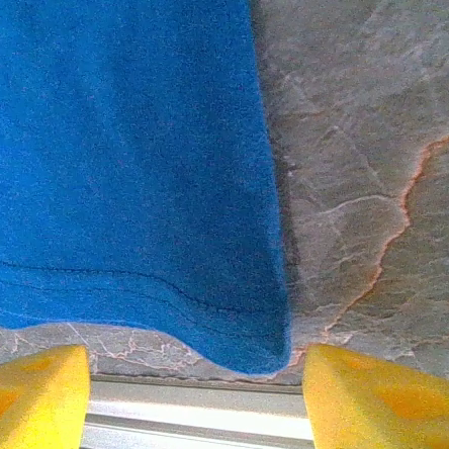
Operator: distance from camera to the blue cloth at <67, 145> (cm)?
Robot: 10.0 centimetres, roughly.
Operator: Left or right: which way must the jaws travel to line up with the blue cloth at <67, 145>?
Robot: Going by the photo, left.
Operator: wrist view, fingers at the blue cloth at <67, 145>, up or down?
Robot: Shift up.
